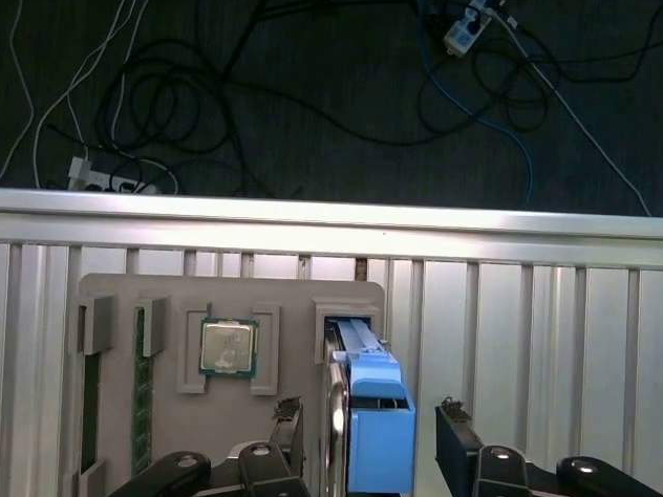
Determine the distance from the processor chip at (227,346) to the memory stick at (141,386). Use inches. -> 2.3 inches.
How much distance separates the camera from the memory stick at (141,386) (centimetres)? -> 25.9 centimetres.
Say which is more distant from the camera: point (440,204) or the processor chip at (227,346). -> Point (440,204).
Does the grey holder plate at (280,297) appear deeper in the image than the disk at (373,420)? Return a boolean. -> True
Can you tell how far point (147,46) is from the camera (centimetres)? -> 111.7 centimetres.
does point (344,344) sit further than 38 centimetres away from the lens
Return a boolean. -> False
